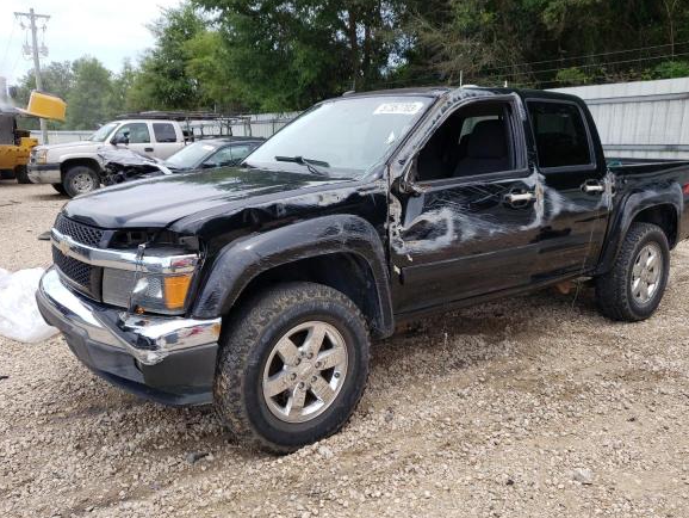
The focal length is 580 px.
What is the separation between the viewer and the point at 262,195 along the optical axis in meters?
2.84

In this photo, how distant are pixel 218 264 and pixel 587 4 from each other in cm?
1389

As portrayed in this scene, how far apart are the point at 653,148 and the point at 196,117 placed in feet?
51.9

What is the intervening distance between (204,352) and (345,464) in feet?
2.96

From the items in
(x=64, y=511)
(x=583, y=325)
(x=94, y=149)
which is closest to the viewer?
(x=64, y=511)

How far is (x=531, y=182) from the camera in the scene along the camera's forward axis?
3774 millimetres

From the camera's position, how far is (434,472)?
9.07 feet

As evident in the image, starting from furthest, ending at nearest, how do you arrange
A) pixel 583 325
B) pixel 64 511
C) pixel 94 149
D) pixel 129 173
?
1. pixel 94 149
2. pixel 129 173
3. pixel 583 325
4. pixel 64 511

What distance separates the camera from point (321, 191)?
115 inches

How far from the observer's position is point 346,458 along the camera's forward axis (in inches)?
113

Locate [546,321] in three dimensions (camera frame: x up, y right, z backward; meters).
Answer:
(-0.53, 1.72, -4.86)

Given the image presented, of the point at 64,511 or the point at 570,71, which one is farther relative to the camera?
the point at 570,71

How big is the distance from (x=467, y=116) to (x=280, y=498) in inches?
104

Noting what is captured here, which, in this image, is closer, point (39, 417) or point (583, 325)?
point (39, 417)

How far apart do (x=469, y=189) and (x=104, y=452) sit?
2480 mm

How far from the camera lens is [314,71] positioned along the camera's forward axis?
64.2ft

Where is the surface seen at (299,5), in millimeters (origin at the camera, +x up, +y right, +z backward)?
(8541, -1503, -19488)

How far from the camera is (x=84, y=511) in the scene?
254cm

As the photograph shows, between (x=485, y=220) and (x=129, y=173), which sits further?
(x=129, y=173)

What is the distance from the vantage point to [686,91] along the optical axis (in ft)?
33.4

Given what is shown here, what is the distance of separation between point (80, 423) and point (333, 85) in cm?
1904

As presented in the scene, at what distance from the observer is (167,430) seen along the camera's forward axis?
3185 mm

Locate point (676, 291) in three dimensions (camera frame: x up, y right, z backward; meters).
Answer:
(-0.32, 3.28, -5.63)
